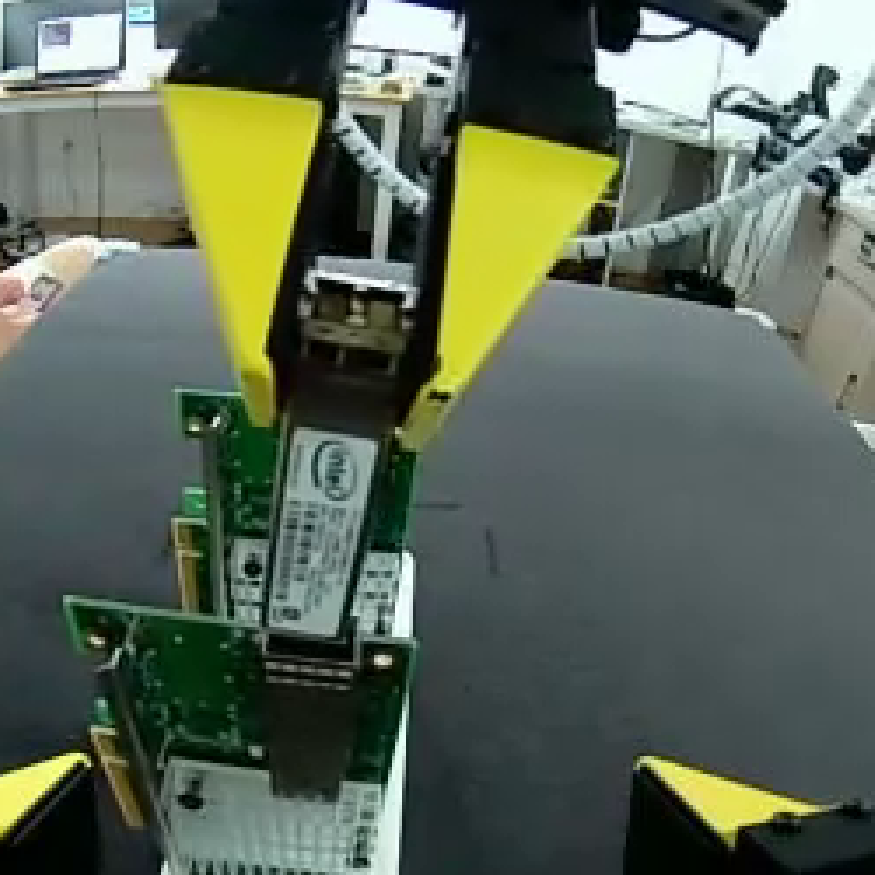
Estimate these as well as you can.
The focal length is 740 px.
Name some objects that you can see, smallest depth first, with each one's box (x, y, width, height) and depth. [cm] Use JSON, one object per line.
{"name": "green circuit board", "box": [63, 595, 353, 189], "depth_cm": 13.7}
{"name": "green circuit board", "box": [178, 388, 238, 165], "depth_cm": 19.7}
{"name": "computer monitor", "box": [35, 10, 91, 70], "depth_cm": 224.1}

